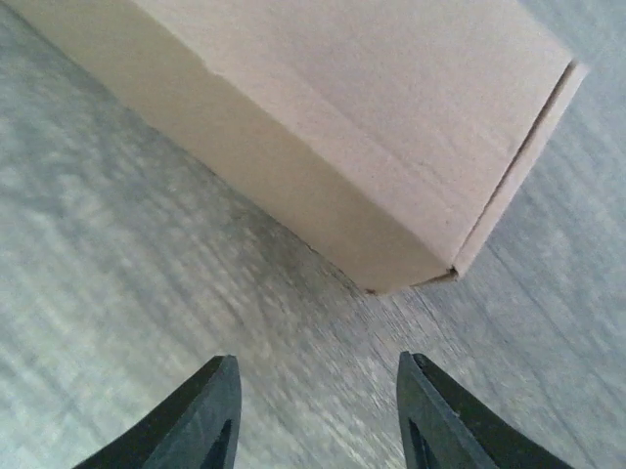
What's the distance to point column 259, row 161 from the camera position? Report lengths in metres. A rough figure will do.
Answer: approx. 0.11 metres
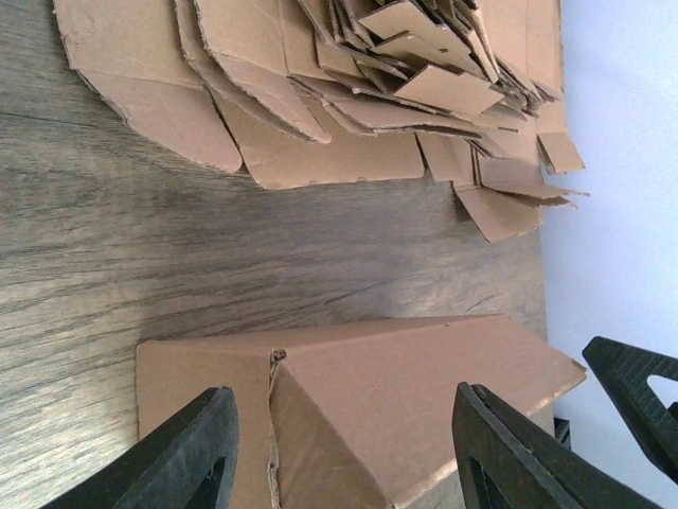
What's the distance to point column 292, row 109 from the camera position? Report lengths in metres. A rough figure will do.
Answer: approx. 0.21 metres
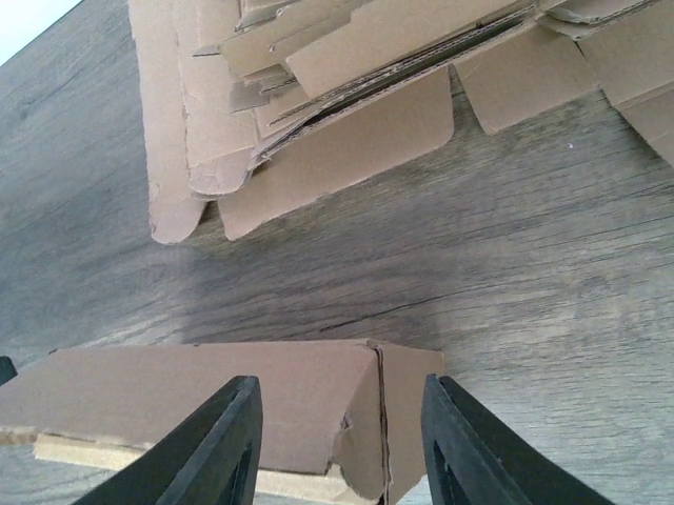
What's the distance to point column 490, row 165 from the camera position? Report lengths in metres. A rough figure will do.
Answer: approx. 0.22 metres
